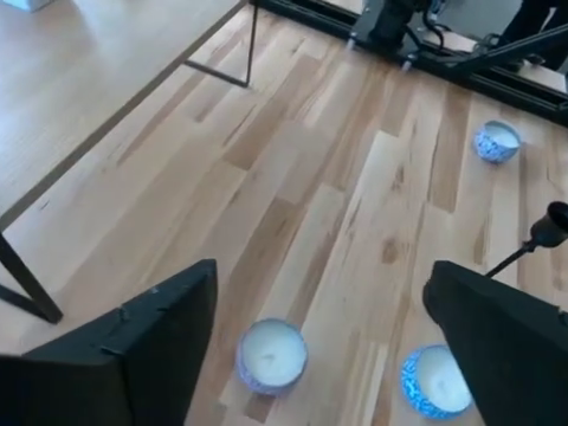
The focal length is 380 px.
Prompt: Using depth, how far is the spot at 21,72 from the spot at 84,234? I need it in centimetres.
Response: The spot at 21,72 and the spot at 84,234 sit about 16.2 cm from each other.

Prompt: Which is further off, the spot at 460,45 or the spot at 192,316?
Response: Out of the spot at 460,45 and the spot at 192,316, the one further from the camera is the spot at 460,45.

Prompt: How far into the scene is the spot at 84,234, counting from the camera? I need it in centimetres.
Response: In this image, the depth of the spot at 84,234 is roughly 39.9 cm.

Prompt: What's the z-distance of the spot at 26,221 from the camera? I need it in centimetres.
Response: From the viewpoint of this photo, the spot at 26,221 is 39.6 cm away.

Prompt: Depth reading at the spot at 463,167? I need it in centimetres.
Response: The camera is separated from the spot at 463,167 by 56.6 cm.

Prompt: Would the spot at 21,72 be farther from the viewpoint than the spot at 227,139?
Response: nope

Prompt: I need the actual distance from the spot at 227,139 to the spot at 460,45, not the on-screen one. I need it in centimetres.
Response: The Euclidean distance from the spot at 227,139 to the spot at 460,45 measures 55.5 cm.

